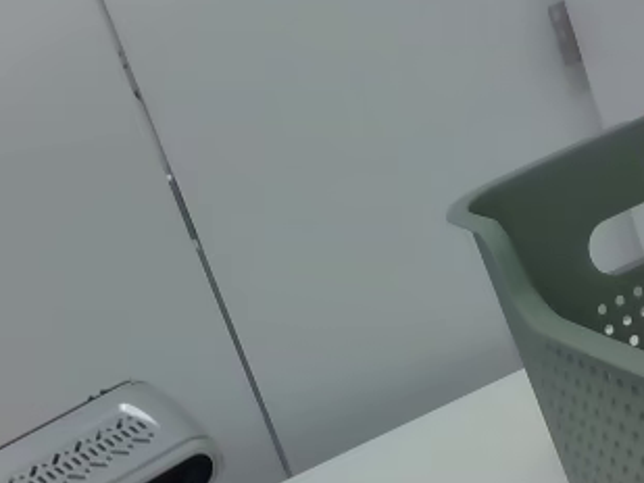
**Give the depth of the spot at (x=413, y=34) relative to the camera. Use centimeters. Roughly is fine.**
90 centimetres.

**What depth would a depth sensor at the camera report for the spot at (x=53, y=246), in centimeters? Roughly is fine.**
88 centimetres.

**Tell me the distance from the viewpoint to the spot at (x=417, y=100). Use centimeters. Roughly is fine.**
91 centimetres.

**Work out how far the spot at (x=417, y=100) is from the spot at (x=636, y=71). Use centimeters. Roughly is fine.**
15 centimetres.

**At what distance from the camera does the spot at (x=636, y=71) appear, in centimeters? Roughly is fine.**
86 centimetres.

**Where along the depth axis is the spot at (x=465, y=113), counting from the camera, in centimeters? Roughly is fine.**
92 centimetres.

